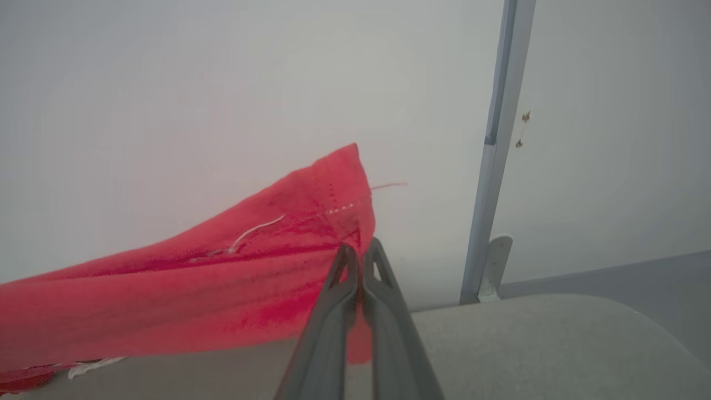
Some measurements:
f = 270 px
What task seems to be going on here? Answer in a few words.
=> picking up red cloth
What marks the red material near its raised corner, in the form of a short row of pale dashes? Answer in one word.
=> stitching
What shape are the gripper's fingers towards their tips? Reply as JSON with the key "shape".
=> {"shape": "tapered"}
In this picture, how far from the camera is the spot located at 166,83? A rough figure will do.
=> 0.24 metres
